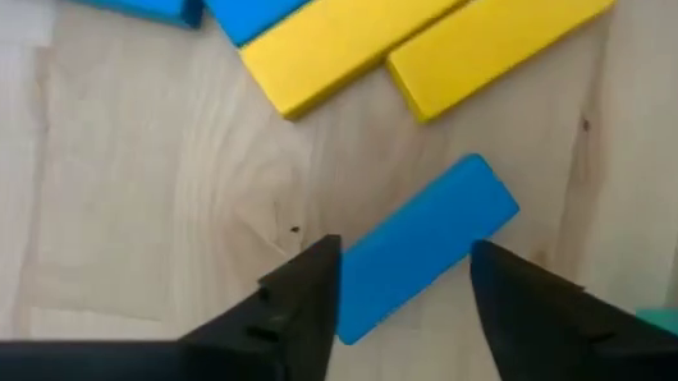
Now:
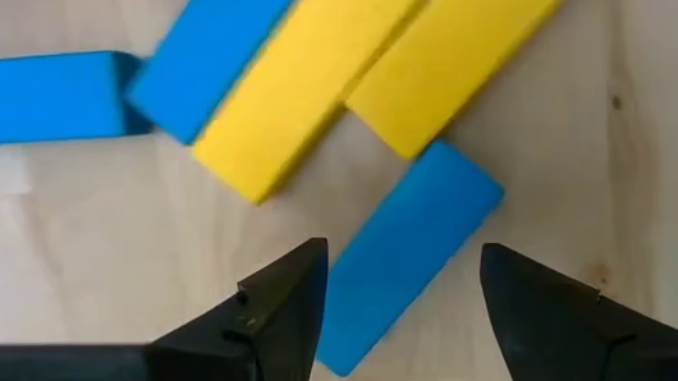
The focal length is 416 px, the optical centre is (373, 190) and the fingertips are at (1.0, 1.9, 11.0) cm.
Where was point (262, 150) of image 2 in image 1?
[303, 72]
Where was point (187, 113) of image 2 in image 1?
[246, 19]
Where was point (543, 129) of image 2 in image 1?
[527, 130]
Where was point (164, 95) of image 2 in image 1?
out of view
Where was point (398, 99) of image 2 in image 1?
[432, 65]
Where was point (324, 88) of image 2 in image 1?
[373, 38]
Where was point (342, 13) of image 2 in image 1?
out of view
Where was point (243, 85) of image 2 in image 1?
[305, 11]
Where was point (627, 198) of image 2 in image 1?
[575, 205]
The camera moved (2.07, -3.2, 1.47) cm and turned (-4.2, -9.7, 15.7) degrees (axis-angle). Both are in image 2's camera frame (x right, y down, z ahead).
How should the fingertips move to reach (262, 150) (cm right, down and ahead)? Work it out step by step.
Same point in image 1: (303, 72)
Lens distortion: small
With the camera's turn undone = (303, 72) rotated by (4.2, 9.7, -15.7) degrees = (339, 55)
Shift in y = 55 − 150 = -95 px
Pixels from centre = 55 − 190 = -135 px
Depth = (focal length × move down − pixels from centre × move ahead) / shift = (416 × (-3.2) − (-135) × 1.47) / (-95) = (-1331.2 − (-198.45)) / (-95) = -1132.75 / (-95) = 11.9 cm
Right of the camera = (x − centre x) × depth / focal length = (262 − 373) × 11.9 / 416 = -3.2 cm
Down from the camera = (y − centre y) × depth / focal length = (150 − 190) × 11.9 / 416 = -1.1 cm
From the fingertips = (right, down, depth) − fingertips = (-3.2, -1.1, 11.9) − (1.0, 1.9, 11.0) = (-4.2, -3.0, 0.9) cm
Would closing now pinch that exact spot? no
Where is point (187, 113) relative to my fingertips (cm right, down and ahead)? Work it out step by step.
Same point in image 1: (246, 19)
Lens distortion: small
With the camera's turn undone = (246, 19) rotated by (4.2, 9.7, -15.7) degrees = (272, 23)
Shift in y = 23 − 113 = -90 px
Pixels from centre = 23 − 190 = -167 px
Depth = (focal length × move down − pixels from centre × move ahead) / shift = (416 × (-3.2) − (-167) × 1.47) / (-90) = (-1331.2 − (-245.49)) / (-90) = -1085.71 / (-90) = 12.1 cm
Right of the camera = (x − centre x) × depth / focal length = (187 − 373) × 12.1 / 416 = -5.4 cm
Down from the camera = (y − centre y) × depth / focal length = (113 − 190) × 12.1 / 416 = -2.2 cm
From the fingertips = (right, down, depth) − fingertips = (-5.4, -2.2, 12.1) − (1.0, 1.9, 11.0) = (-6.4, -4.1, 1.1) cm
Would closing now pinch that exact spot? no
